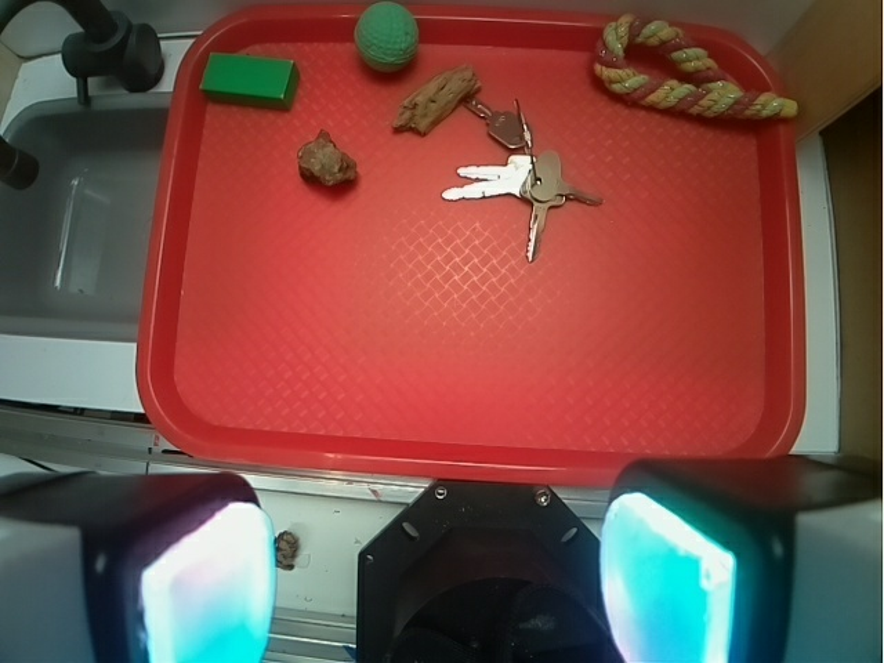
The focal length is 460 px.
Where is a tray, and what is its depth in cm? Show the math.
Pixel: (456, 359)
Edge pixels: (154, 225), (800, 261)
Size in pixels = √((800 - 154)² + (261 - 225)²) = 647 px
True size ≈ 41.0 cm
Distance = focal length × true size / size in pixels = 460 × 41.0 / 647 = 29.1 cm
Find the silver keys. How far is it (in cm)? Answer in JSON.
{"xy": [517, 181], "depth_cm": 28.9}
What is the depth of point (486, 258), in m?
0.288
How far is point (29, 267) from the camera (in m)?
0.311
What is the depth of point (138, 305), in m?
0.304
